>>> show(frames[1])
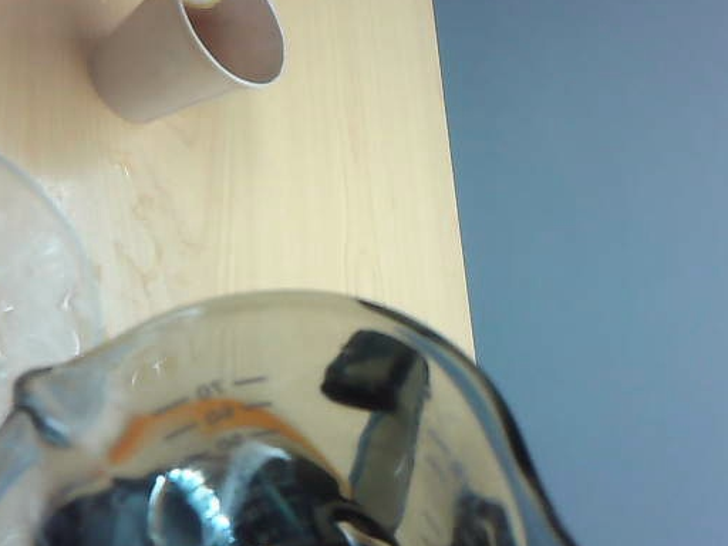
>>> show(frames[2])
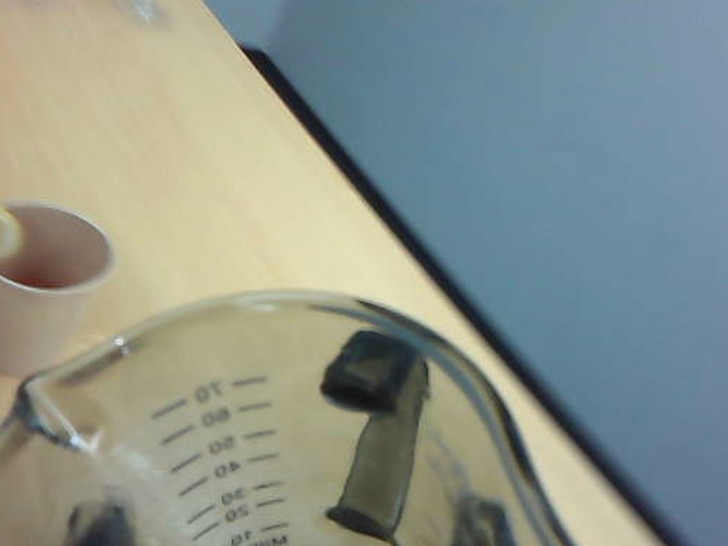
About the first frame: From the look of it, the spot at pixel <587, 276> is 635 mm from the camera.
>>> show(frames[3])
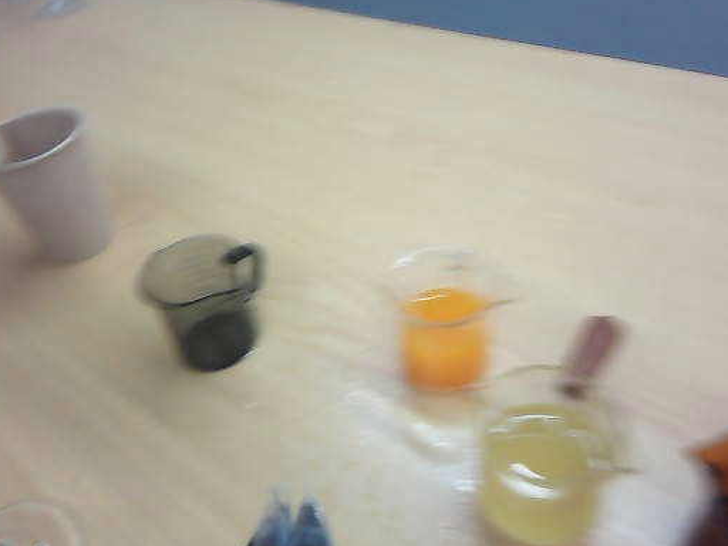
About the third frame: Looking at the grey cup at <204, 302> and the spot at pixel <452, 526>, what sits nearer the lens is the spot at pixel <452, 526>.
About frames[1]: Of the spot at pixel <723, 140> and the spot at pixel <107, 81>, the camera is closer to the spot at pixel <107, 81>.
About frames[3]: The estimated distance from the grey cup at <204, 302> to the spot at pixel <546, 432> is 189 mm.
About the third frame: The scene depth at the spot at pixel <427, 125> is 559 mm.
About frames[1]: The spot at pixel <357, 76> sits 607 mm from the camera.
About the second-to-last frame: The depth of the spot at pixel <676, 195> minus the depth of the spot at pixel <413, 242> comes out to -586 mm.
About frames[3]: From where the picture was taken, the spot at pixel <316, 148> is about 556 mm away.
